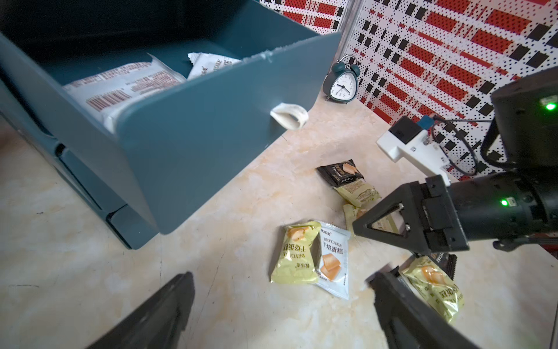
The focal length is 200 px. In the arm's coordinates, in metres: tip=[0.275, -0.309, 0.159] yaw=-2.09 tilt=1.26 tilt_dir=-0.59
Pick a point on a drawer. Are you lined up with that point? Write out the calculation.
Drawer: at (190, 135)
Where the gripper would land if lowered straight down: (248, 334)
Error right in the picture ≈ -0.047 m
Error up in the picture ≈ 0.032 m
Picture right, in the arm's axes = (cos(yaw), sin(yaw)) = (cos(-2.09), sin(-2.09)) = (-0.496, -0.868)
Picture up, in the arm's axes = (-sin(yaw), cos(yaw)) = (0.868, -0.496)
Move = error right × picture right + error up × picture up = -0.047 × (-0.496, -0.868) + 0.032 × (0.868, -0.496) = (0.051, 0.025) m
New position = tip + move = (0.275, -0.309) + (0.051, 0.025) = (0.326, -0.284) m
Distance to move = √(0.051² + 0.025²) = 0.057 m
Lined up (within 0.02 m)? 0.057 ≥ 0.02, so no
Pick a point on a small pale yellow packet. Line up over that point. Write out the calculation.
Small pale yellow packet: at (295, 270)
Where the gripper would land if lowered straight down: (248, 334)
Error right in the picture ≈ 0.050 m
Error up in the picture ≈ 0.058 m
Picture right, in the arm's axes = (cos(yaw), sin(yaw)) = (cos(-2.09), sin(-2.09)) = (-0.496, -0.868)
Picture up, in the arm's axes = (-sin(yaw), cos(yaw)) = (0.868, -0.496)
Move = error right × picture right + error up × picture up = 0.050 × (-0.496, -0.868) + 0.058 × (0.868, -0.496) = (0.026, -0.072) m
New position = tip + move = (0.275, -0.309) + (0.026, -0.072) = (0.301, -0.381) m
Distance to move = √(0.026² + (-0.072)²) = 0.077 m
Lined up before moving (within 0.02 m)? 0.077 ≥ 0.02, so no
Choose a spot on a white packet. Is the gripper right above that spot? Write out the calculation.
White packet: at (332, 270)
Where the gripper would land if lowered straight down: (248, 334)
Error right in the picture ≈ 0.104 m
Error up in the picture ≈ 0.066 m
Picture right, in the arm's axes = (cos(yaw), sin(yaw)) = (cos(-2.09), sin(-2.09)) = (-0.496, -0.868)
Picture up, in the arm's axes = (-sin(yaw), cos(yaw)) = (0.868, -0.496)
Move = error right × picture right + error up × picture up = 0.104 × (-0.496, -0.868) + 0.066 × (0.868, -0.496) = (0.006, -0.123) m
New position = tip + move = (0.275, -0.309) + (0.006, -0.123) = (0.281, -0.432) m
Distance to move = √(0.006² + (-0.123)²) = 0.123 m
Lined up (within 0.02 m)? 0.123 ≥ 0.02, so no
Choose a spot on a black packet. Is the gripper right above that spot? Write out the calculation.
Black packet: at (338, 177)
Where the gripper would land if lowered straight down: (248, 334)
Error right in the picture ≈ 0.133 m
Error up in the picture ≈ 0.211 m
Picture right, in the arm's axes = (cos(yaw), sin(yaw)) = (cos(-2.09), sin(-2.09)) = (-0.496, -0.868)
Picture up, in the arm's axes = (-sin(yaw), cos(yaw)) = (0.868, -0.496)
Move = error right × picture right + error up × picture up = 0.133 × (-0.496, -0.868) + 0.211 × (0.868, -0.496) = (0.117, -0.220) m
New position = tip + move = (0.275, -0.309) + (0.117, -0.220) = (0.392, -0.529) m
Distance to move = √(0.117² + (-0.220)²) = 0.249 m
Lined up (within 0.02 m)? 0.249 ≥ 0.02, so no
